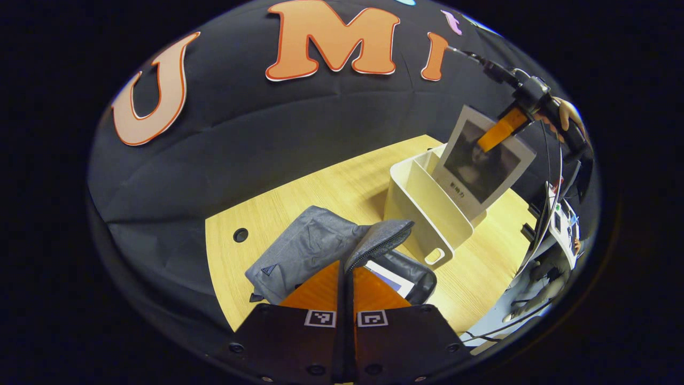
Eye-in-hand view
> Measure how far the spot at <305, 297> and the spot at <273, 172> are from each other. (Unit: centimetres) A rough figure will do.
They're about 53 cm apart.
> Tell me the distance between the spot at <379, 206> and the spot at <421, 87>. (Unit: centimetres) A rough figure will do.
Somewhere around 60 cm.
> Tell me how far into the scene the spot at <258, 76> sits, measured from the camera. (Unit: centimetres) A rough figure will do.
27 cm from the camera.
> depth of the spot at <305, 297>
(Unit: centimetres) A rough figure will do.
8 cm, roughly.
